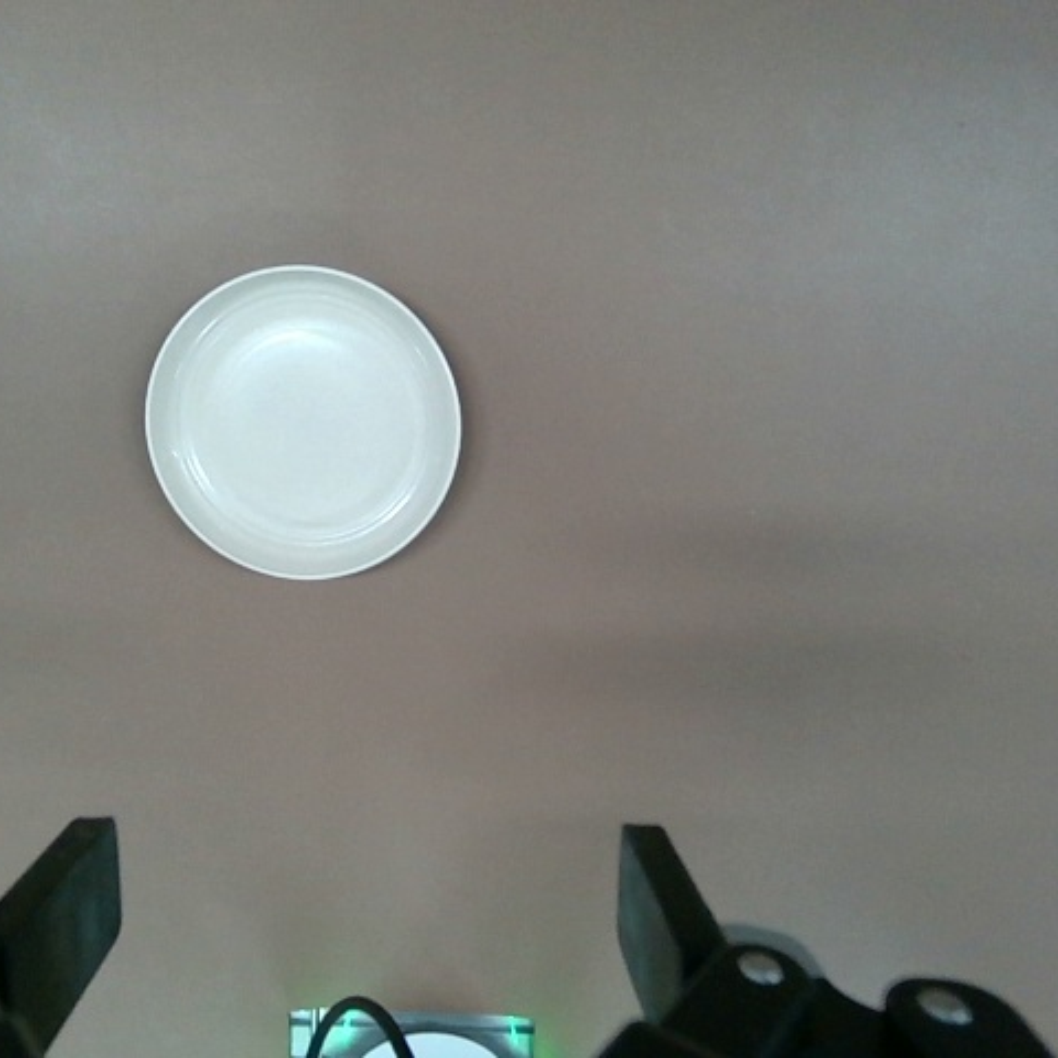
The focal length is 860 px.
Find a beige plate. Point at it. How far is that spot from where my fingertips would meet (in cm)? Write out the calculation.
Where the fingertips would meet: pixel (377, 843), depth ≈ 16.4 cm
Beige plate: pixel (303, 422), depth ≈ 55.8 cm
Forward = object depth - fingertip depth = 55.8 - 16.4 = 39.4 cm
Right of the fingertips ≈ -7.4 cm
Down from the fingertips ≈ -13.2 cm
Total distance = √(forward² + right² + down²) = √(39.4² + (-7.4)² + (-13.2)²) = 42.2 cm
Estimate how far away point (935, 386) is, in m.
0.558
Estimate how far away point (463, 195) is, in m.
0.528
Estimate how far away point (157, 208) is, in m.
0.529
